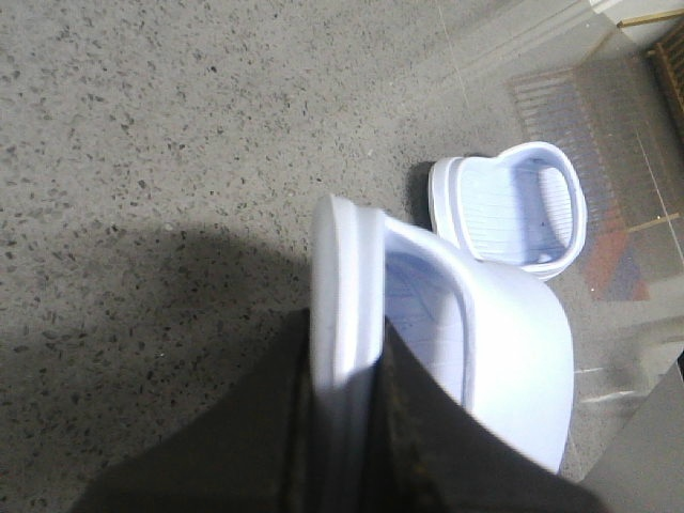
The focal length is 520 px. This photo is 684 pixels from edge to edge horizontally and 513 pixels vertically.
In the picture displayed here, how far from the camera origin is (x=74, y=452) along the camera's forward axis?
0.500 feet

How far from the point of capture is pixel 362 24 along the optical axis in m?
0.350

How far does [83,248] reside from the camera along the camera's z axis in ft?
0.564

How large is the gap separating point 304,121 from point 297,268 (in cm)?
8.3

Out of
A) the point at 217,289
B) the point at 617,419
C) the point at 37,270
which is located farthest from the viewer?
the point at 617,419

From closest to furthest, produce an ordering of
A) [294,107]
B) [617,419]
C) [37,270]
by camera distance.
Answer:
[37,270], [294,107], [617,419]

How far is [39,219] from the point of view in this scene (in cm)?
16.5

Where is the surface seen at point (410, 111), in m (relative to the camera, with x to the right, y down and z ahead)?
(0.047, -0.084, 0.362)

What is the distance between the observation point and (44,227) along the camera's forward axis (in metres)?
0.165

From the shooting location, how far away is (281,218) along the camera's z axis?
0.790 ft

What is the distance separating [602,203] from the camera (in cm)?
64.5

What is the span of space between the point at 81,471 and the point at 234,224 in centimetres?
10.3

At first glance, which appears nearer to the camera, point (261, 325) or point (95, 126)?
point (95, 126)

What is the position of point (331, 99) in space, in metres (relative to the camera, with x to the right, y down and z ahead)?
(-0.006, -0.075, 0.298)

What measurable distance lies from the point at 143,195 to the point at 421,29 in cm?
29.8

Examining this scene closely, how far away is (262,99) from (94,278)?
123mm

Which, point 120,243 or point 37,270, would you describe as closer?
point 37,270

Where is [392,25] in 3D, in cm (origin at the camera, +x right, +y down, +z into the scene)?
(3.6, -15.0, 38.1)

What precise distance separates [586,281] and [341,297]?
1.561ft

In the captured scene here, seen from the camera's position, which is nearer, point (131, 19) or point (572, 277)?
point (131, 19)

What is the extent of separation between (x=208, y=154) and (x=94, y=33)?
6.0 cm

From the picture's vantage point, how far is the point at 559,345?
182mm

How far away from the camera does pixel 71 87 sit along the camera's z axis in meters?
0.186
